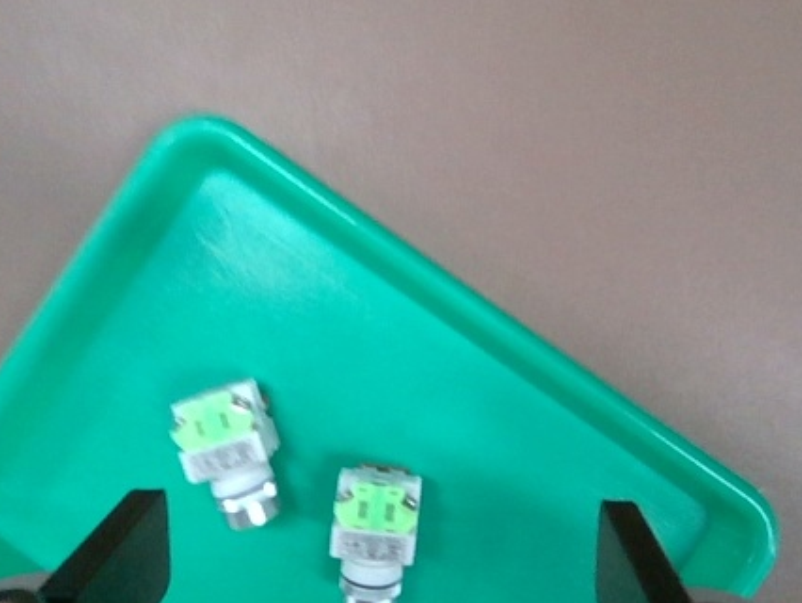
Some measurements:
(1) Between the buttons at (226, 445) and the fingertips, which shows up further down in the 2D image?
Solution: The fingertips are further down in the 2D image.
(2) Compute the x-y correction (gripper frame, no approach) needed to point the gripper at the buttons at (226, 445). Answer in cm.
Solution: Shift 7.9 cm left and 3.1 cm down.
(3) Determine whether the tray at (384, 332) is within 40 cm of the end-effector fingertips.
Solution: yes
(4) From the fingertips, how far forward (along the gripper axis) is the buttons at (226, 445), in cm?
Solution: 15.5 cm or so.
